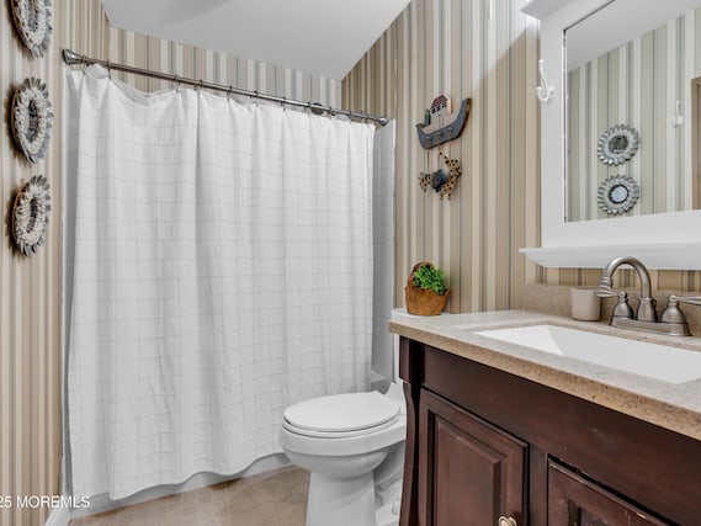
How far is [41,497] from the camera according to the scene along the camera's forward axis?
1373 millimetres

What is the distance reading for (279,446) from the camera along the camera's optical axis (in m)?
2.02

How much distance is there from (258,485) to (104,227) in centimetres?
140

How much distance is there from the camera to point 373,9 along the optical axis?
2050 mm

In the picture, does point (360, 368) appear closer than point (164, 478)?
No

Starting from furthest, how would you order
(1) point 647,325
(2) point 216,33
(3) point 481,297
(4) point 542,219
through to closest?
(2) point 216,33
(3) point 481,297
(4) point 542,219
(1) point 647,325

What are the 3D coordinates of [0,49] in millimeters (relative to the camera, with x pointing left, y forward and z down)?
(905, 1031, -552)

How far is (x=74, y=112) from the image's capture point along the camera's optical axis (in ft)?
5.45

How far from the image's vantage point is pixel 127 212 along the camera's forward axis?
1725 millimetres

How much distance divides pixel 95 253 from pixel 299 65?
1736mm

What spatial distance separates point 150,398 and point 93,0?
6.23 ft

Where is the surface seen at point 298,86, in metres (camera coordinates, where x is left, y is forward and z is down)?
(0.35, 2.68, -1.21)

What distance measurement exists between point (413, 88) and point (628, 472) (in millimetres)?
1874

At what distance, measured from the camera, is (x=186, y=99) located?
181cm

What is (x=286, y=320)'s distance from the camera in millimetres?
2018

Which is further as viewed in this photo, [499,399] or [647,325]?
[647,325]

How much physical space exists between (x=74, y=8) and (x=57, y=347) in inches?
54.8

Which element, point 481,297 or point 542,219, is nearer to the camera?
point 542,219

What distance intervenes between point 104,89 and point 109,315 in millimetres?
968

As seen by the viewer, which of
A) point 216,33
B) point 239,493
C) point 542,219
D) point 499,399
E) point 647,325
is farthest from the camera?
point 216,33

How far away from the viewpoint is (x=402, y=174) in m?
2.07

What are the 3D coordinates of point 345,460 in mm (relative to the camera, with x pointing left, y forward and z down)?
(16, 1390, 706)

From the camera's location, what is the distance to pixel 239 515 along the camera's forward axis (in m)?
1.69
